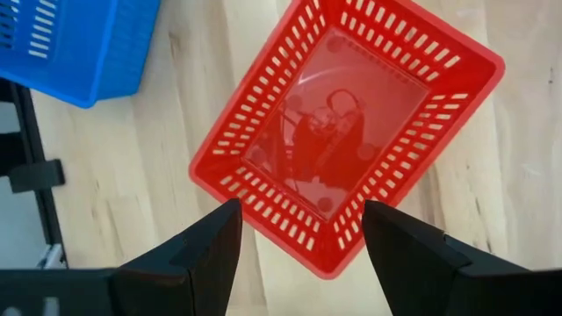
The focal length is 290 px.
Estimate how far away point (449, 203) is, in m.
0.21
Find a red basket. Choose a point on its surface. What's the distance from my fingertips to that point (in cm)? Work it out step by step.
Where the fingertips would meet: at (307, 209), depth: about 10.9 cm
Red basket: at (370, 80), depth: about 20.9 cm
Forward = object depth - fingertip depth = 20.9 - 10.9 = 10.0 cm
Right of the fingertips: about 5.6 cm
Down from the fingertips: about -7.8 cm
Distance = sqrt(forward^2 + right^2 + down^2) = sqrt(10.0^2 + 5.6^2 + (-7.8)^2) = 13.9 cm
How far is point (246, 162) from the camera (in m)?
0.23
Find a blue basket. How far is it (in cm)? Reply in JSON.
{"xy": [75, 42], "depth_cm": 24.8}
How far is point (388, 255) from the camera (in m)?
0.09
